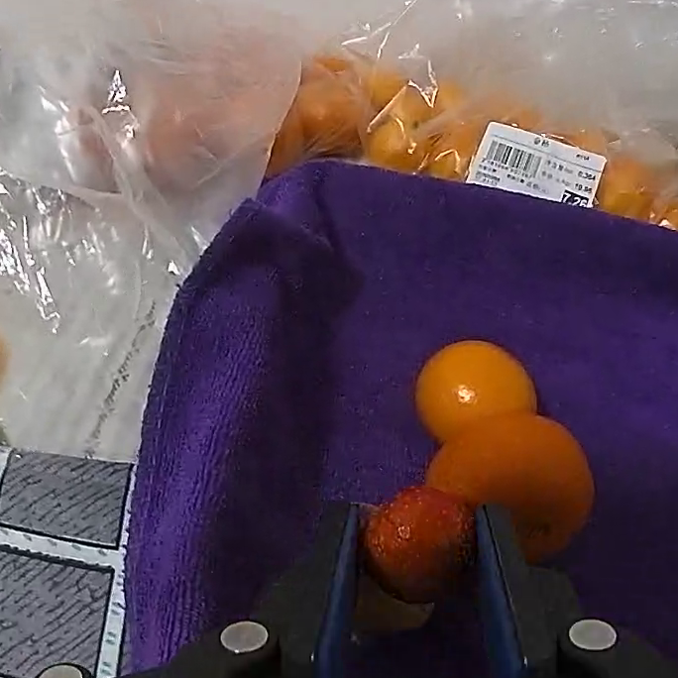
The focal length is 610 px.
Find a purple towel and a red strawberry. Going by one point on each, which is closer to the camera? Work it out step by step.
Purple towel: pixel (673, 321), depth ≈ 23.5 cm
Red strawberry: pixel (420, 540), depth ≈ 10.7 cm
Comparison: 10.7 < 23.5
Closer to the camera: red strawberry
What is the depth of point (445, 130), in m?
0.266
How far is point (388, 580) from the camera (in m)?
0.108
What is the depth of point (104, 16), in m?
0.190
